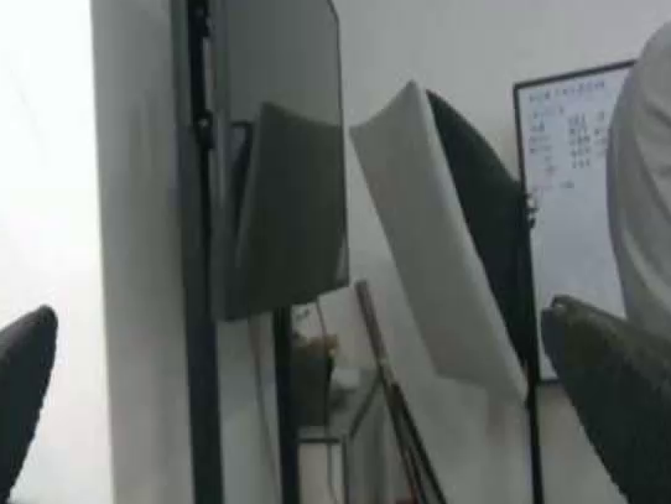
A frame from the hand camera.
### Give me the range from the camera to point (432,458).
[a] 8.48 m
[b] 4.95 m
[c] 2.89 m
c

### What's the depth of point (511,42) in this frame?
[a] 2.82 m
[b] 4.45 m
a

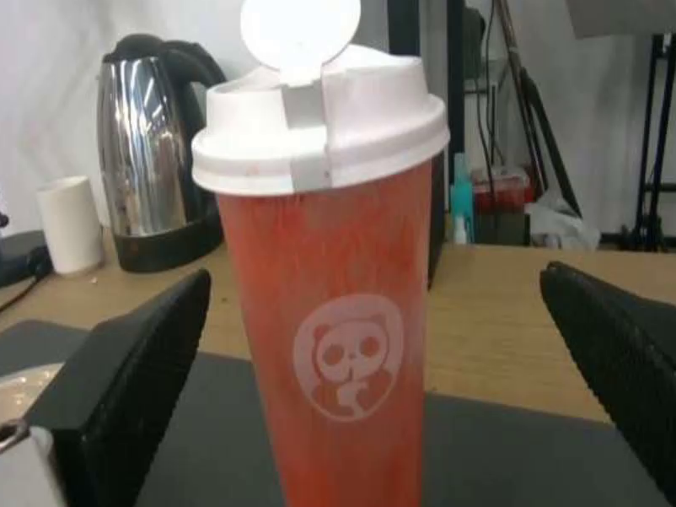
### Give me the range from the camera to point (458,427).
[a] 0.61 m
[b] 0.29 m
b

### What's the depth of point (106,373) in this frame?
[a] 0.13 m
[b] 0.21 m
[c] 0.08 m
c

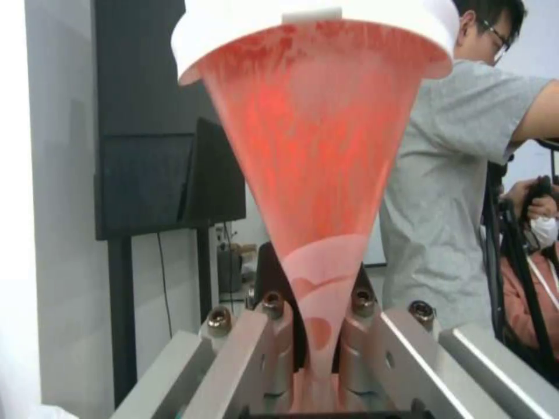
### Give me the range from the camera to point (187,245).
[a] 1.18 m
[b] 0.58 m
a

### What's the depth of point (398,186) in this frame?
[a] 0.79 m
[b] 1.39 m
a

